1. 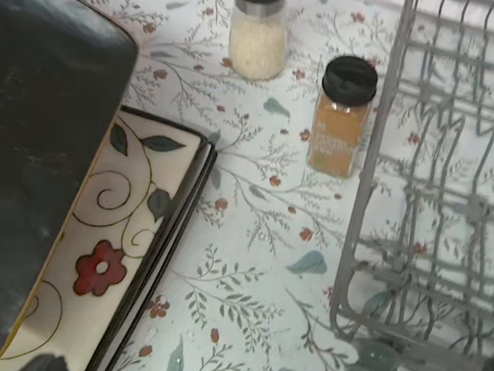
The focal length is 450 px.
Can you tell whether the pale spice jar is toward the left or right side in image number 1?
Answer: right
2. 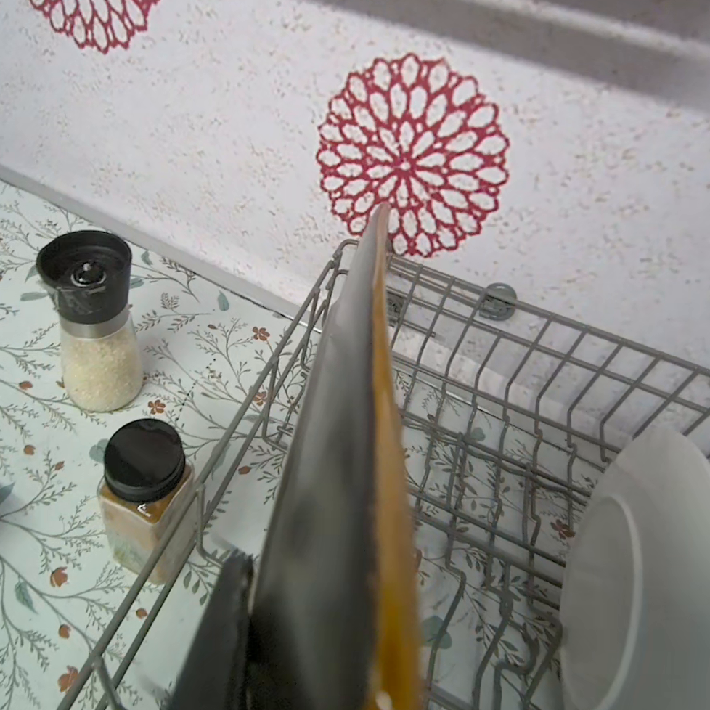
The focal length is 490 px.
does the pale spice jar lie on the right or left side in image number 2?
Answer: left
